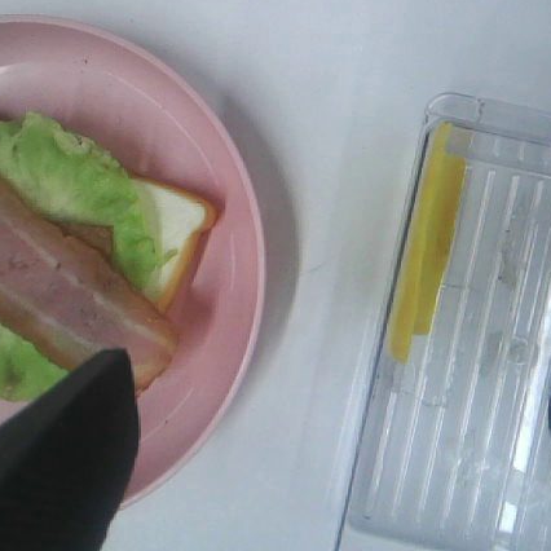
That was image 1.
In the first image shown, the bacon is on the left.
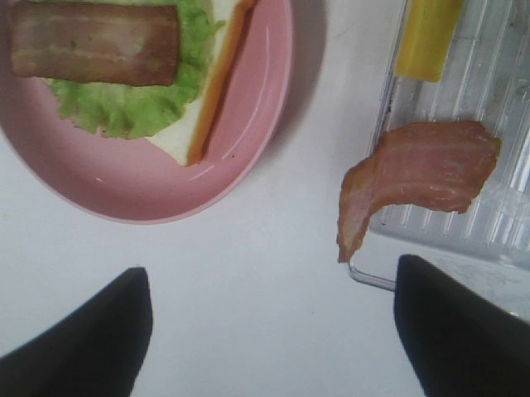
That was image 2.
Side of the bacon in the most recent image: left.
